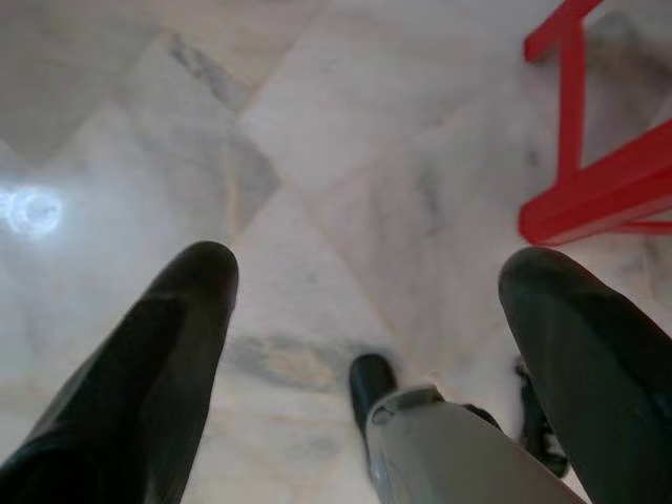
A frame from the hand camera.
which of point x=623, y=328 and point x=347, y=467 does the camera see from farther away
point x=347, y=467
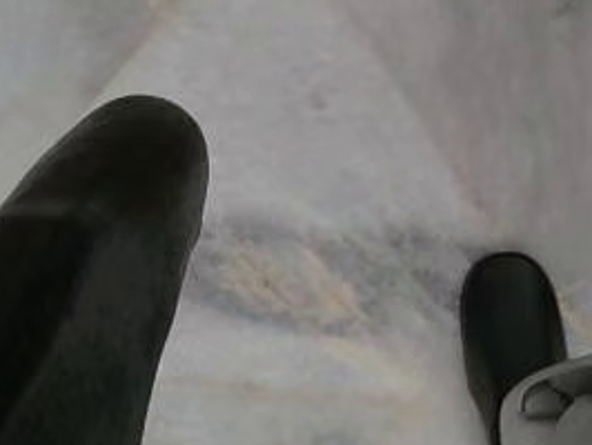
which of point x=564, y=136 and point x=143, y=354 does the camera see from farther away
point x=564, y=136
